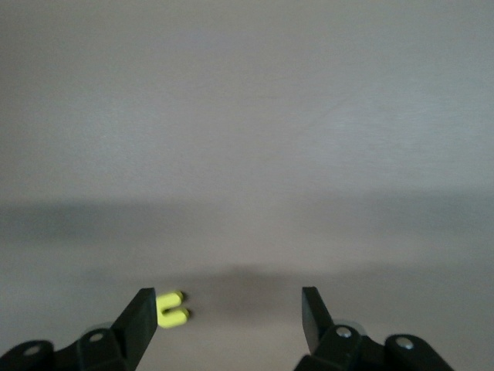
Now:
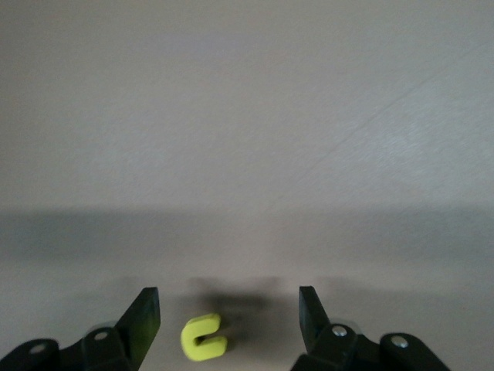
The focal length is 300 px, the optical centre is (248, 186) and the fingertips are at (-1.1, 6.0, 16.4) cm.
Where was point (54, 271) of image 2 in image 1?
[52, 255]
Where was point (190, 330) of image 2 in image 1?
[159, 304]
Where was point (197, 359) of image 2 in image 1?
[165, 326]
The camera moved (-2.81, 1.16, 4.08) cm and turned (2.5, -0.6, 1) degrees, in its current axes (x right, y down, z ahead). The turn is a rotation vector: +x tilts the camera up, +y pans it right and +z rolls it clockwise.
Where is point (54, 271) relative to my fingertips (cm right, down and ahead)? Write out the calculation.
In image 1: (52, 255)
Lens distortion: small
Without the rotation = (52, 255) rotated by (-2.5, 0.6, -1) degrees = (56, 272)
Disparity in x = 56 - 54 = 2 px, too small to triangulate
Depth by eye ≈ 19.5 cm
Right of the camera ≈ -12.8 cm
Down from the camera ≈ 5.6 cm
From the fingertips = (right, down, depth) - fingertips = (-12.8, 5.6, 19.5) - (-1.1, 6.0, 16.4) = (-11.7, -0.4, 3.1) cm
Between the fingers? no
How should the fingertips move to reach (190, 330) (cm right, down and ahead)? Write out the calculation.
In image 1: (159, 304)
Lens distortion: small
Without the rotation = (159, 304) rotated by (-2.5, 0.6, -1) degrees = (163, 321)
Disparity in x = 163 - 190 = -27 px
Pixels from centre = 163 - 248 = -85 px
Depth = (focal length · move right - pixels from centre · move ahead) / disparity = (300 · (-2.81) - (-85) · 4.08) / (-27) = (-843 - (-346.8)) / (-27) = -496.2 / (-27) = 18.4 cm
Right of the camera = (x - centre x) · depth / focal length = (190 - 248) · 18.4 / 300 = -3.6 cm
Down from the camera = (y - centre y) · depth / focal length = (330 - 186) · 18.4 / 300 = 8.8 cm
From the fingertips = (right, down, depth) - fingertips = (-3.6, 8.8, 18.4) - (-1.1, 6.0, 16.4) = (-2.5, 2.8, 2.0) cm
Between the fingers? no
